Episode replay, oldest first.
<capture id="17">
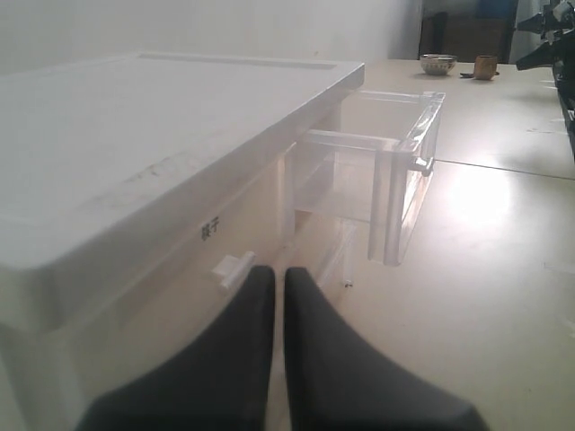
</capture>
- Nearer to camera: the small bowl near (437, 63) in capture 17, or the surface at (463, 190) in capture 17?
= surface at (463, 190) in capture 17
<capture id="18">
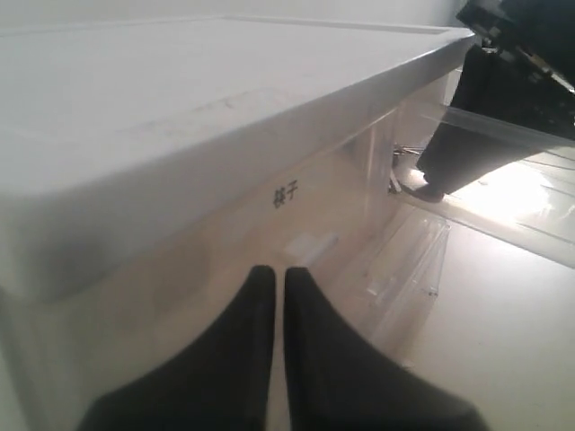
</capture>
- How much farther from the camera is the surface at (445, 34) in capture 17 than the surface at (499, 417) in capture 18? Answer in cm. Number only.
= 266.5
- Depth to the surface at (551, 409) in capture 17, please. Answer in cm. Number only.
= 34.7
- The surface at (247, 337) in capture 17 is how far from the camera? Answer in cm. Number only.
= 7.9
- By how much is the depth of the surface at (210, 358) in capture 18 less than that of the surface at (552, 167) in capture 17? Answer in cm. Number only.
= 75.0
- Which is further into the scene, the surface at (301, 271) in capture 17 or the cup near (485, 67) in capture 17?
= cup near (485, 67) in capture 17
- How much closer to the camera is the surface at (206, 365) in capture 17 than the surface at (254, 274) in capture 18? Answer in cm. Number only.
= 4.0
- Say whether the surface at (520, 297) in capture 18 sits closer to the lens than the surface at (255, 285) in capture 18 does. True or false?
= false
